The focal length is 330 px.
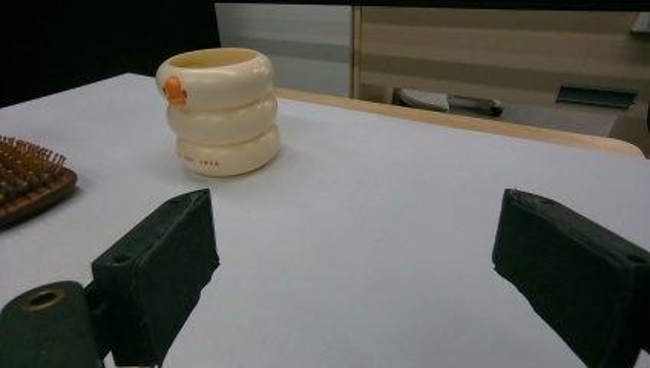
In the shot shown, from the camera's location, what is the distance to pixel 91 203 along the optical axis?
282 mm

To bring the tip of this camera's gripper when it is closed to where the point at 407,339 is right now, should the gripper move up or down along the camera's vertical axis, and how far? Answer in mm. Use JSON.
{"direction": "down", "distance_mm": 74}

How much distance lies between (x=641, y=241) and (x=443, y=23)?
1231 millimetres

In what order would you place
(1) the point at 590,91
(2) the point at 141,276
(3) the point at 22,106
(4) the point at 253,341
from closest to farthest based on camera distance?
(2) the point at 141,276 → (4) the point at 253,341 → (3) the point at 22,106 → (1) the point at 590,91

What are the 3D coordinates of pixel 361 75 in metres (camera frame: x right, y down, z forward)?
(0.168, -0.491, 1.516)

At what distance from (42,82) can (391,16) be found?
1329mm

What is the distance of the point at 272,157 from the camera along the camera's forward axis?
0.327m

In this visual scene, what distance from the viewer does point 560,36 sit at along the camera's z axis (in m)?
1.109

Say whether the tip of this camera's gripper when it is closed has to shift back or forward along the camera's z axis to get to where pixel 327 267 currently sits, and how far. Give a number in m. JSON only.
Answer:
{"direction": "forward", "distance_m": 0.102}

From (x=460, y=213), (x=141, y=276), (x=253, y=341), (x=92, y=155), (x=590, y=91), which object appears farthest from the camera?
(x=590, y=91)

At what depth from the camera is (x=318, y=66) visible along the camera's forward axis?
1.535 metres

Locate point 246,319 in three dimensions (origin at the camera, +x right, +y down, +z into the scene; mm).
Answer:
(-43, 75, 184)

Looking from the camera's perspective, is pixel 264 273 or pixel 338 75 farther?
pixel 338 75

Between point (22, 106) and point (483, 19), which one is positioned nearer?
point (22, 106)

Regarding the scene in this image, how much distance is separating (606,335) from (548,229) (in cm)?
2.3

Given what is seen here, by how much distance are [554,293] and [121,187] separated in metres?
0.327

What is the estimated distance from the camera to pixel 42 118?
45.4cm

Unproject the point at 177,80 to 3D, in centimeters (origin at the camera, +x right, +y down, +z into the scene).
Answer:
(-11.3, -7.9, 25.5)

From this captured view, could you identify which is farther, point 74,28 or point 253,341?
point 74,28

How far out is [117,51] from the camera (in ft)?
4.518

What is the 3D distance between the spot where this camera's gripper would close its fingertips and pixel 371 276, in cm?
11.0

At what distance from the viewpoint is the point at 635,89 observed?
3.549 ft

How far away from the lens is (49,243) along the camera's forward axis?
0.788ft

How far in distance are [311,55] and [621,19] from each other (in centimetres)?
109.3

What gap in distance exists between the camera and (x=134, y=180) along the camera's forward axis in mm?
310

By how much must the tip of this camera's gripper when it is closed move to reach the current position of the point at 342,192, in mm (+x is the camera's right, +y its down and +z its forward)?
(7, 1, 173)

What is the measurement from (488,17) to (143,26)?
4.547 ft
